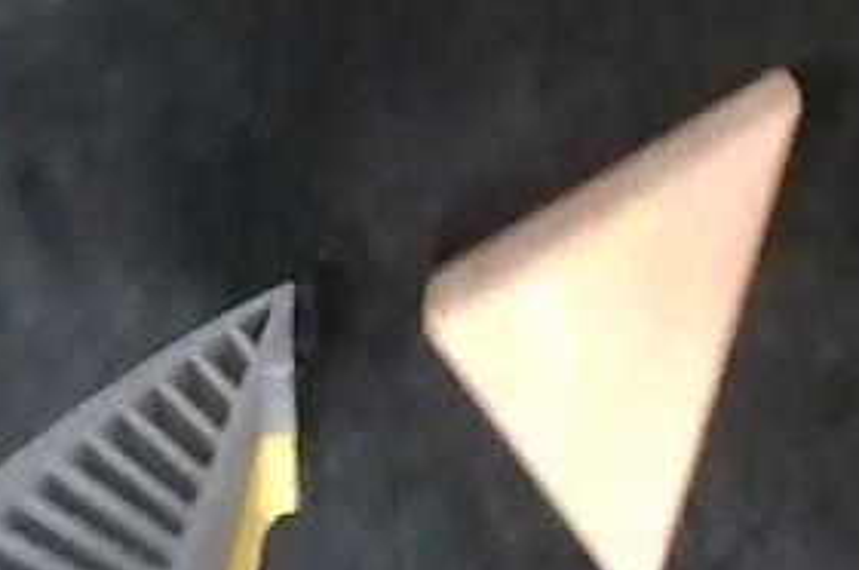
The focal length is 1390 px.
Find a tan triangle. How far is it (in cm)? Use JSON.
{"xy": [618, 326], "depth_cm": 11.2}
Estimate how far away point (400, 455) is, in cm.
12.6
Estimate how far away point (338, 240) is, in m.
0.118
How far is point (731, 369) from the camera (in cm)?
12.1
